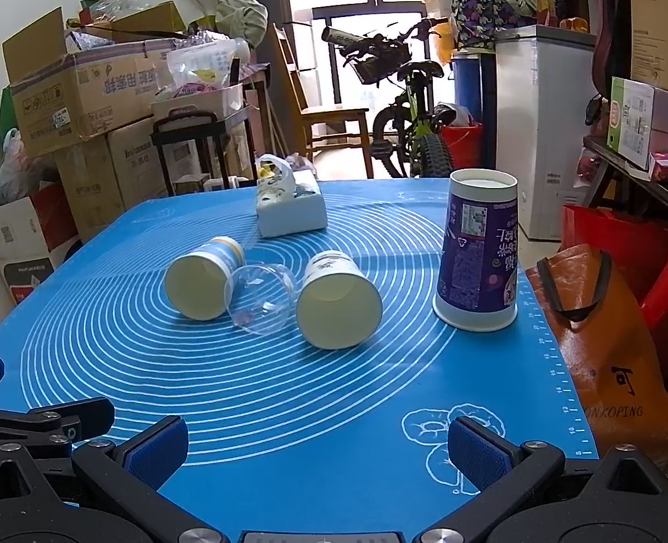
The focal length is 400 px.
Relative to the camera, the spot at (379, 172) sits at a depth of 83.1 inches.
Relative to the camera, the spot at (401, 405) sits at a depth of 10.8 inches.
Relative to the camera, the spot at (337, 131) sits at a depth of 112.9 inches.
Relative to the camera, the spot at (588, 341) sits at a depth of 22.7 inches.
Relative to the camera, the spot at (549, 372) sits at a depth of 11.2 inches.
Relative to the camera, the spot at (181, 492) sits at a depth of 8.7 inches.
